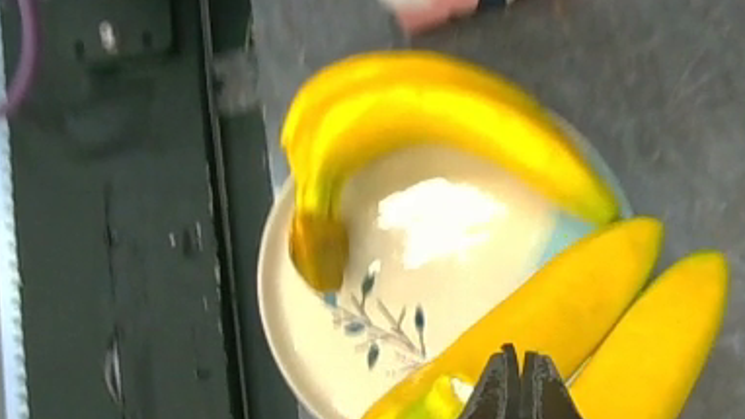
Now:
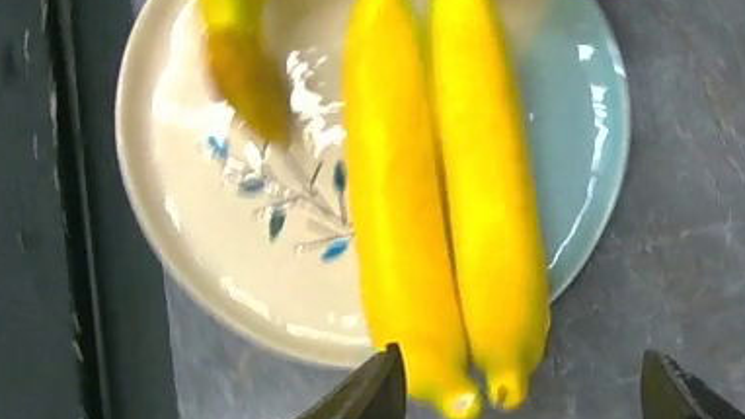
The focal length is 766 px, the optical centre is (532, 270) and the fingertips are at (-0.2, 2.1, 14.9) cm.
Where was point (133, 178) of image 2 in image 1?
[271, 324]
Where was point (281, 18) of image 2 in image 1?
[358, 197]
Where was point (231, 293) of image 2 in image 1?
[339, 410]
